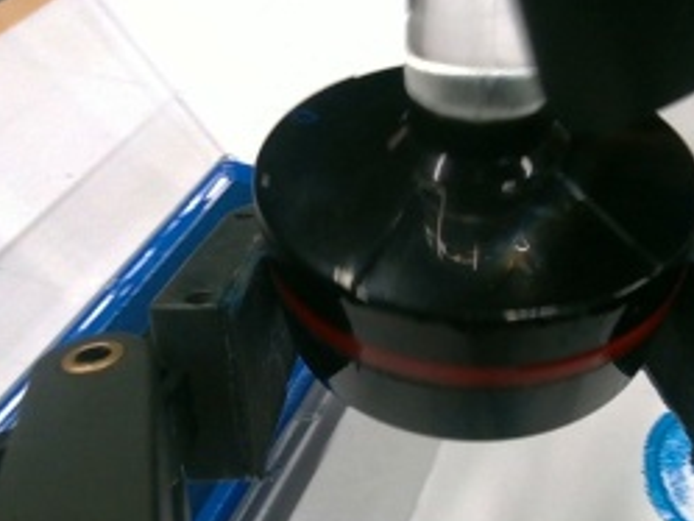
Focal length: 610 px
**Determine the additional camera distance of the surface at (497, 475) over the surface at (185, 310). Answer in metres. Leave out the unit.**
0.083

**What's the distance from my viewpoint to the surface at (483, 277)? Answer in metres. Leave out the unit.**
0.072

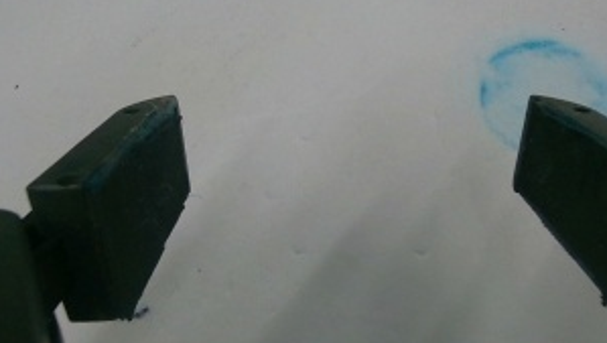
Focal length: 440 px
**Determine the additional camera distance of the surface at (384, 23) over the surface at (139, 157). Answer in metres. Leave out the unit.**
0.090

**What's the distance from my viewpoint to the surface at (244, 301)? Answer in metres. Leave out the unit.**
0.133

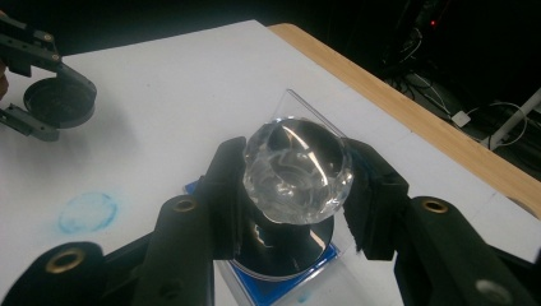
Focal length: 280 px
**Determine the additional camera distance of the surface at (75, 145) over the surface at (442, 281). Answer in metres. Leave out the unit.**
0.258

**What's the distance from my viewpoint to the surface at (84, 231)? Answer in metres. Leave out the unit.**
0.246

